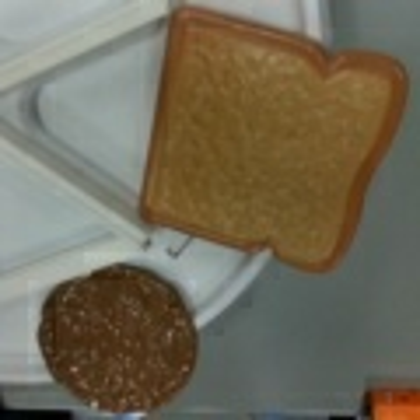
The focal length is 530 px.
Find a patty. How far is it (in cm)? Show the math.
Pixel: (117, 337)
Edges: (40, 337), (194, 337)
Apparent span = 194 - 40 = 154 px
Actual span ~ 7.1 cm
Depth = focal length * actual span / apparent span = 530 * 7.1 / 154 = 24.4 cm
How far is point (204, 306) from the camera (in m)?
0.237
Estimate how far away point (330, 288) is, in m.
0.331
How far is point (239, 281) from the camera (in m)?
0.226
